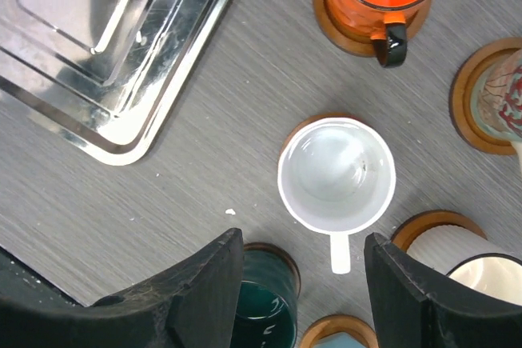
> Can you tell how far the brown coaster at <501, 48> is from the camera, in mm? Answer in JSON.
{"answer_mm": 318}
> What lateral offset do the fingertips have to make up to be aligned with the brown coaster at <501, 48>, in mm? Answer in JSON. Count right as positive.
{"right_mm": 182}
